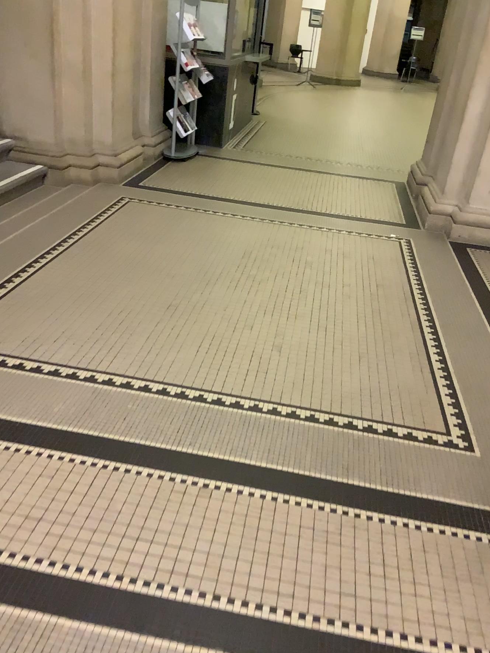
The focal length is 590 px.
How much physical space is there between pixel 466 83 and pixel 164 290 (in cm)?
307

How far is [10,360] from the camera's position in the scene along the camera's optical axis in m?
2.58

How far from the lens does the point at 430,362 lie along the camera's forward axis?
2.98m

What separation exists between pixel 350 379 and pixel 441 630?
4.19 ft

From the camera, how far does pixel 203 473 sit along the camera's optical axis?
6.87 feet

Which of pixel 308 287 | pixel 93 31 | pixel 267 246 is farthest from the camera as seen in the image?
pixel 93 31

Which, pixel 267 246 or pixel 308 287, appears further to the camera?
pixel 267 246

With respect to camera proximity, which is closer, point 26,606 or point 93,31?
point 26,606

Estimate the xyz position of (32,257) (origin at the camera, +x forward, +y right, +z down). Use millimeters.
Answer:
(3617, -1315, -425)

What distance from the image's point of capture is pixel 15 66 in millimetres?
4674

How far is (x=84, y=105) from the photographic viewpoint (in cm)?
493

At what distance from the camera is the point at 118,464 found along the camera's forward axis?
208cm

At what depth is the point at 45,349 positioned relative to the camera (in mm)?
2696

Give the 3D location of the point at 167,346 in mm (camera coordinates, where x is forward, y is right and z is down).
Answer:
(2843, -374, 95)

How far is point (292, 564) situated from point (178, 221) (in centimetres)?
321

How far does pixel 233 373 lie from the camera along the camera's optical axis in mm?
2690

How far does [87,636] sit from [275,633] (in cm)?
48

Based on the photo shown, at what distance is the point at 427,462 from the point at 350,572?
670 mm

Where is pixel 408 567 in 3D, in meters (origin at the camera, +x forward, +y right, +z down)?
(1.82, 0.50, 0.74)

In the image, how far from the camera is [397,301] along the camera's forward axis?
11.9 ft

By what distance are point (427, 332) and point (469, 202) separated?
2013 mm

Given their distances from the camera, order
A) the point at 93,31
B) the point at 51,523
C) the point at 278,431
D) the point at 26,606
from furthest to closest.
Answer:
1. the point at 93,31
2. the point at 278,431
3. the point at 51,523
4. the point at 26,606
